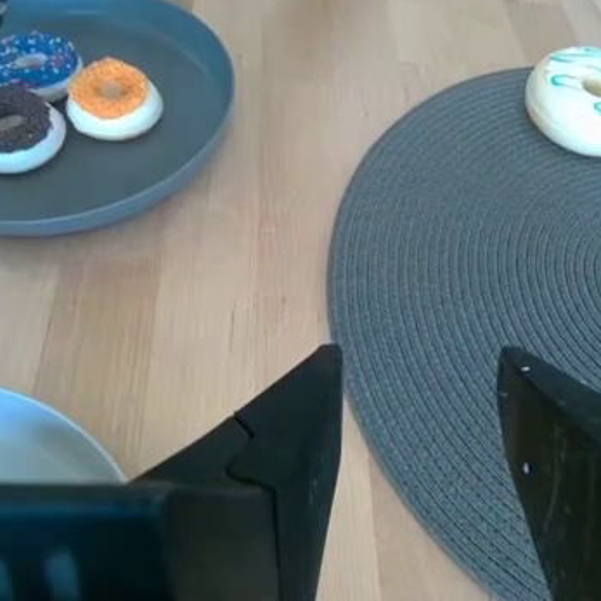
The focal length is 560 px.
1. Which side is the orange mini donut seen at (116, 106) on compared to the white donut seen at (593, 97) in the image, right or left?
left
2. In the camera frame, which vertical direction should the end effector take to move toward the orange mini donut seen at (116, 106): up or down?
up
